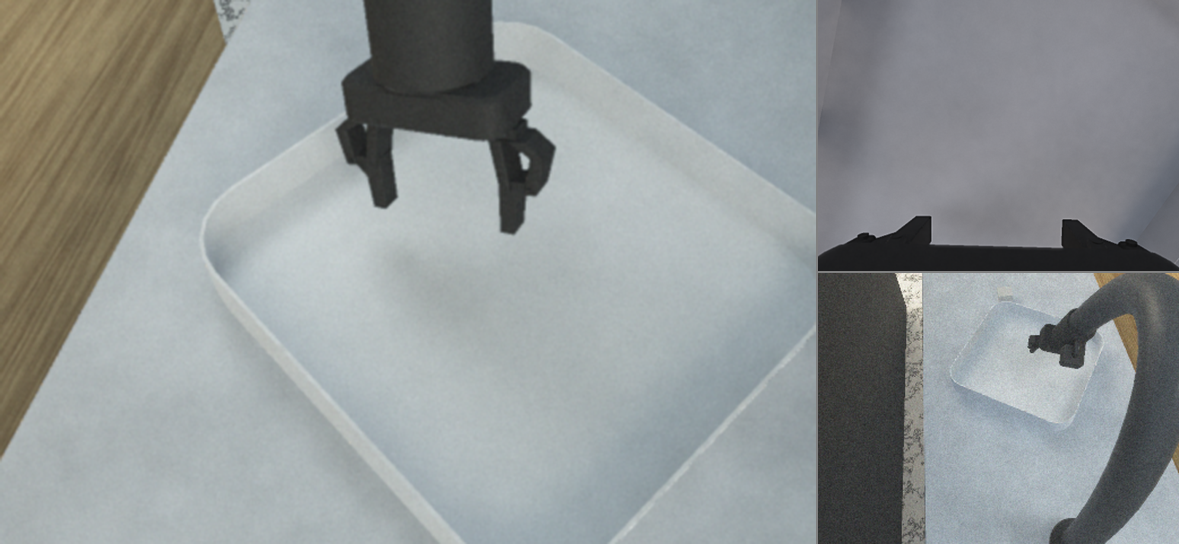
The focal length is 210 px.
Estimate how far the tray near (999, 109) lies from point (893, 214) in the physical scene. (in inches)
4.2
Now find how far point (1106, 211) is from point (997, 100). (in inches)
6.2
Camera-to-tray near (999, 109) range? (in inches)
5.7
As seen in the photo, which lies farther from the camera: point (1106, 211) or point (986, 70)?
point (1106, 211)
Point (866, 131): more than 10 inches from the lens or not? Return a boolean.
false
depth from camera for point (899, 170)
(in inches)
5.5
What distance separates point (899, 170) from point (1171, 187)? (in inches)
10.1
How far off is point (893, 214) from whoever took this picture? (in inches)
5.8
